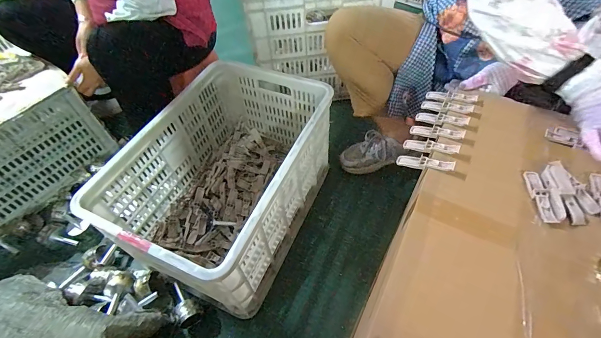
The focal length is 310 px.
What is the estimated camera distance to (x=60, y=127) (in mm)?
955

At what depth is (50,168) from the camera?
39.30 inches

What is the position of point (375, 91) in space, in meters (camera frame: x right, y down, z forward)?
(0.206, -0.212, 0.852)

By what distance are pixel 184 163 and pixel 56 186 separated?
0.504m

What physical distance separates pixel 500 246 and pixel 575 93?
313mm

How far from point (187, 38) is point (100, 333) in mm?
763

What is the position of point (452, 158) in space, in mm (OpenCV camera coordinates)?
(277, -19, 569)

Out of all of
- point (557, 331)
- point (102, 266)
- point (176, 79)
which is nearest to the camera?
point (557, 331)

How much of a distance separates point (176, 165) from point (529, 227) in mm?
790

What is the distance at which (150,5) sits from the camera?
0.823m

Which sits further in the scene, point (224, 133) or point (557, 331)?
point (224, 133)

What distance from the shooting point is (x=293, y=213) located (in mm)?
795

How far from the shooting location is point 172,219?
83.8cm

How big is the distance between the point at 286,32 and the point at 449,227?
0.769 meters

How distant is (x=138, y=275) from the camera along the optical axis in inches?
30.76

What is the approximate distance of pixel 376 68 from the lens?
812 mm

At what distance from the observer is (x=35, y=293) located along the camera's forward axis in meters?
0.720

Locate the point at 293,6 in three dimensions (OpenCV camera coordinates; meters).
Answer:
(-0.022, -0.480, 0.921)

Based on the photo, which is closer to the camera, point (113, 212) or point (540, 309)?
point (540, 309)

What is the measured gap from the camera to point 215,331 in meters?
0.727

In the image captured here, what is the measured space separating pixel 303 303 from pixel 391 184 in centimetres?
42.3

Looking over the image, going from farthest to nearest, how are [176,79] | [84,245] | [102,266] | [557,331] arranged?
[176,79], [84,245], [102,266], [557,331]

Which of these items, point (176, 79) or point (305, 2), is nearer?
point (305, 2)
